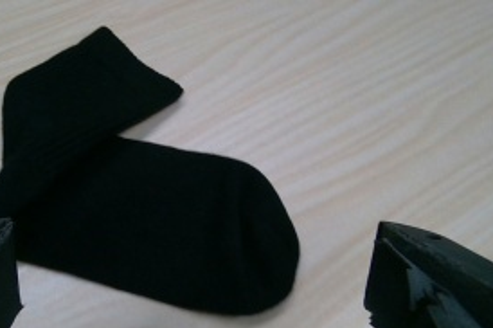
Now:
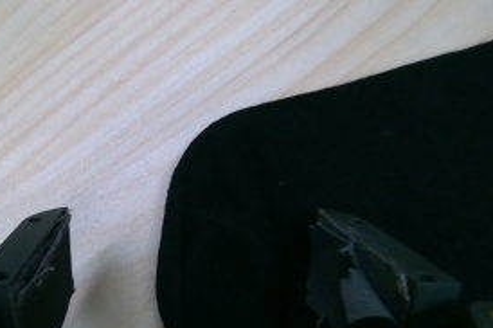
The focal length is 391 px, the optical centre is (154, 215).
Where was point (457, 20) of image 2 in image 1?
[452, 149]
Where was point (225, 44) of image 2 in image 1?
[323, 135]
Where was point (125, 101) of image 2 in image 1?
[264, 156]
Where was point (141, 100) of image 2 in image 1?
[273, 157]
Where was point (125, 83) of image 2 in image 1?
[263, 145]
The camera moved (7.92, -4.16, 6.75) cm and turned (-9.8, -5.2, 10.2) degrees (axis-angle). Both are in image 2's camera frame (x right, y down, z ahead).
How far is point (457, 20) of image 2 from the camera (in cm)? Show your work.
Same point in image 1: (452, 149)
Lens distortion: small
Corrected for the turn = (452, 149) rotated by (9.8, 5.2, -10.2) degrees = (508, 5)
Disparity in x = 508 - 457 = 51 px
Pixels from centre = 508 - 154 = 354 px
Depth = (focal length * move right - pixels from centre * move ahead) / disparity = (391 * 7.92 - 354 * 6.75) / 51 = (3096.72 - 2389.5) / 51 = 707.22 / 51 = 13.9 cm
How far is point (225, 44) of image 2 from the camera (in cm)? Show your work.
Same point in image 1: (323, 135)
Lens distortion: small
Corrected for the turn = (323, 135) rotated by (9.8, 5.2, -10.2) degrees = (353, 21)
Disparity in x = 353 - 225 = 128 px
Pixels from centre = 353 - 154 = 199 px
Depth = (focal length * move right - pixels from centre * move ahead) / disparity = (391 * 7.92 - 199 * 6.75) / 128 = (3096.72 - 1343.25) / 128 = 1753.47 / 128 = 13.7 cm
